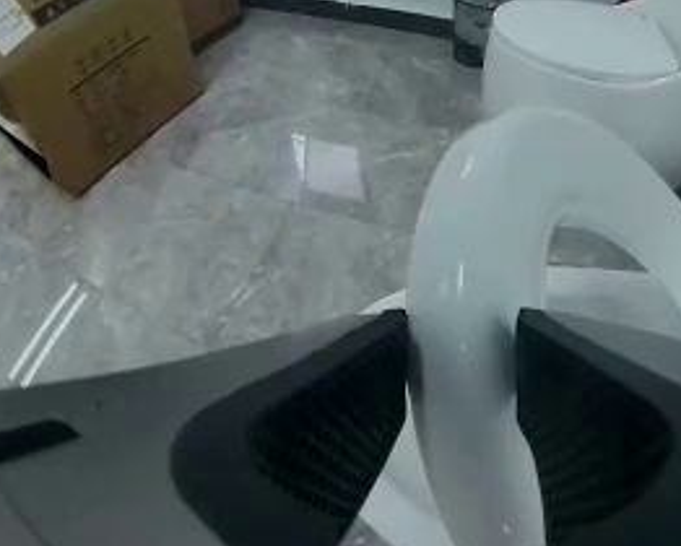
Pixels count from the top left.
depth of the spot at pixel [362, 105]
Tell me briefly. Answer: I'd estimate 1.25 metres.
Guess how far the spot at pixel [430, 37] is from the lens. Tell me briefly. Answer: 1.45 metres, roughly.
Where along the depth axis is the spot at pixel [466, 53], counting from the camera? Tell me briefly. Answer: Approximately 1.28 metres.
